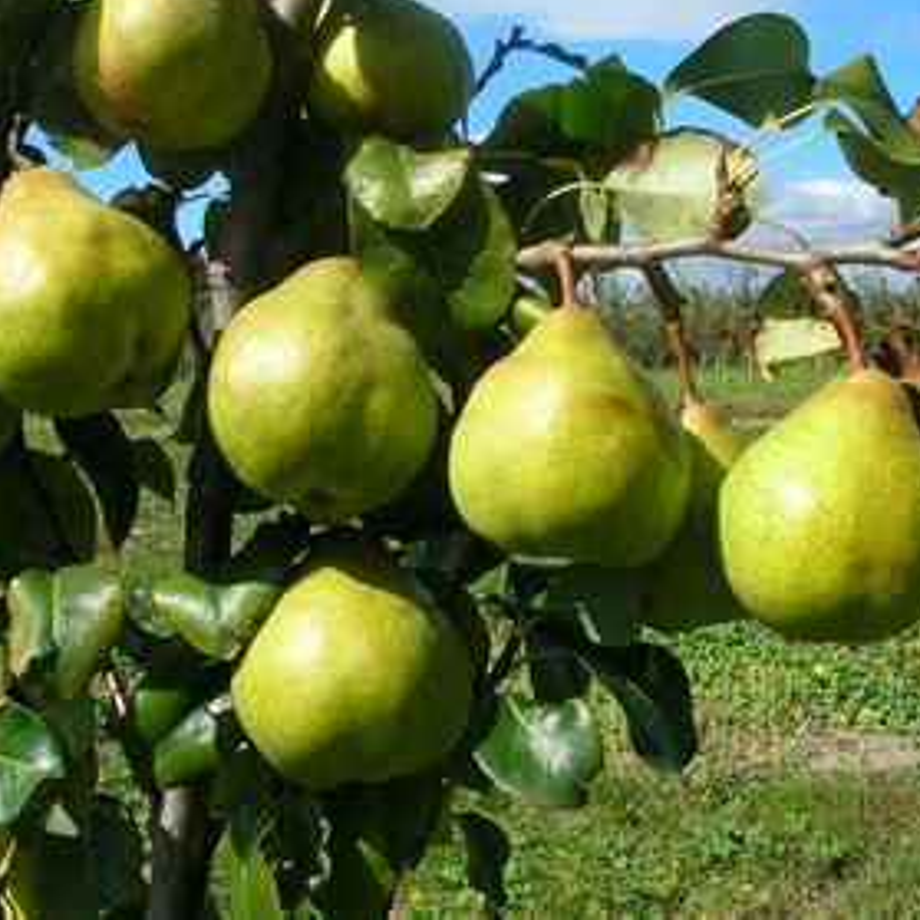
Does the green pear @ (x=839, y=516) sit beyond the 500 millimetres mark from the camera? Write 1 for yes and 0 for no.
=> 1
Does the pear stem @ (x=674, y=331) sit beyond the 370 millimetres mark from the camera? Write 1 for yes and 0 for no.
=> 1
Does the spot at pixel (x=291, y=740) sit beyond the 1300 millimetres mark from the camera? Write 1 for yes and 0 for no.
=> 0
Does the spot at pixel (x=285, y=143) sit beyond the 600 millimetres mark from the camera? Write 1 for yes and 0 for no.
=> 1
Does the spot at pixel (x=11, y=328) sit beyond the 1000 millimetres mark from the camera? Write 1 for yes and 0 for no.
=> 0
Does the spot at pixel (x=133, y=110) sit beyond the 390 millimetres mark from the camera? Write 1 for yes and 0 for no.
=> 1
